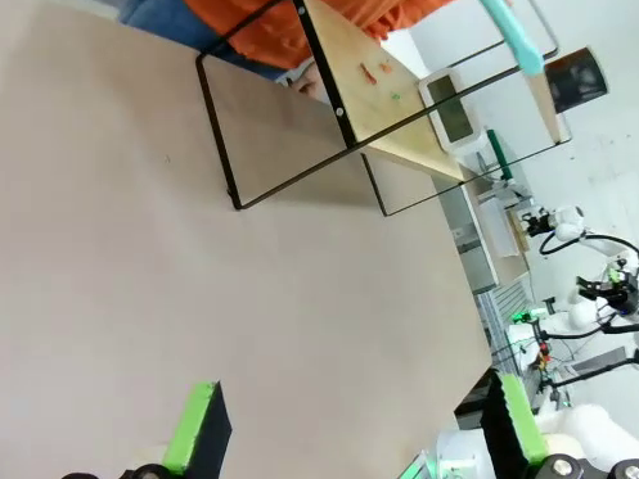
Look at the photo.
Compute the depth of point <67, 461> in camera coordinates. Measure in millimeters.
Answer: 256 mm.
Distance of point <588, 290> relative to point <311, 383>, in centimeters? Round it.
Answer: 80 cm.
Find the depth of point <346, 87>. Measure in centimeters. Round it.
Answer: 45 cm.
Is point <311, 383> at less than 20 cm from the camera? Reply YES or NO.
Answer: NO.
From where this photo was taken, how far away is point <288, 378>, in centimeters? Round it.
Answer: 47 cm.
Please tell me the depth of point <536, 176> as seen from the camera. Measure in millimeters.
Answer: 3579 mm.
